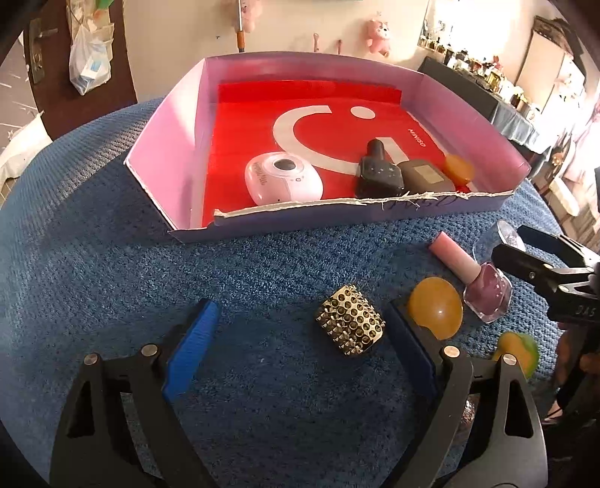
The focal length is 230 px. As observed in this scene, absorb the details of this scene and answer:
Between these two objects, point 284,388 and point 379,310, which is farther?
point 379,310

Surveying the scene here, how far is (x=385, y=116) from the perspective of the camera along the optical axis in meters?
0.26

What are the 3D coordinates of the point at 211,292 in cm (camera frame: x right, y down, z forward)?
(-4.8, 2.9, 12.0)

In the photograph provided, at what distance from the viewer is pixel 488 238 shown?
160 millimetres

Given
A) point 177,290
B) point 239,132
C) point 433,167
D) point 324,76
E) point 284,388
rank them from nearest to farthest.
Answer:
point 284,388, point 177,290, point 433,167, point 239,132, point 324,76

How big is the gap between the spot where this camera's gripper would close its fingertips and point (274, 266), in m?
0.02

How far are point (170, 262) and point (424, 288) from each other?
0.492 ft

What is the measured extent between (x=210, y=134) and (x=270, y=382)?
0.22 meters

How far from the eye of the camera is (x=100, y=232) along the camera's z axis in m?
0.13

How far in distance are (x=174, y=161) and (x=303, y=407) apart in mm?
163

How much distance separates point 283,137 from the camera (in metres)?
0.21

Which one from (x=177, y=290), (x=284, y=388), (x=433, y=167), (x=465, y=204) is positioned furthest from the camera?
(x=433, y=167)

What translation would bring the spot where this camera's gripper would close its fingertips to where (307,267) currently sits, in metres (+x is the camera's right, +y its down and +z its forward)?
(0.006, -0.019, 0.003)

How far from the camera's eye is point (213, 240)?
0.453ft

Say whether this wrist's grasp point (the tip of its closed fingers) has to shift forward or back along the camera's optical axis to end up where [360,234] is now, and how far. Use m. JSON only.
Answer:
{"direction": "forward", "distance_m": 0.020}

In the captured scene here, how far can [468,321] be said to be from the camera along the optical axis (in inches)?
4.66

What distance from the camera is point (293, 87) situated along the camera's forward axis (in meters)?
0.24

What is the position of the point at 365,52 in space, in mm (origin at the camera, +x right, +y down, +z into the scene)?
(406, -1115, 1002)

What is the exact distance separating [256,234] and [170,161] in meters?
0.07

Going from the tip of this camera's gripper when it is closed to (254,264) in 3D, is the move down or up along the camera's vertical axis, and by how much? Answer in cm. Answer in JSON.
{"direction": "up", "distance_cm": 2.1}

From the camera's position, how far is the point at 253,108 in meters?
0.24

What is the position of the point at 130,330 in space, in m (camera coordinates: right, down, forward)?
(-0.097, 0.052, 0.100)

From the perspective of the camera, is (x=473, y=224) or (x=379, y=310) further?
(x=473, y=224)

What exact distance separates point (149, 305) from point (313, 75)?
299 mm

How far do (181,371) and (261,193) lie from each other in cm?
10.1

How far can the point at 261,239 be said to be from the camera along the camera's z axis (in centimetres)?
14.2

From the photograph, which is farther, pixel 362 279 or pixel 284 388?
pixel 362 279
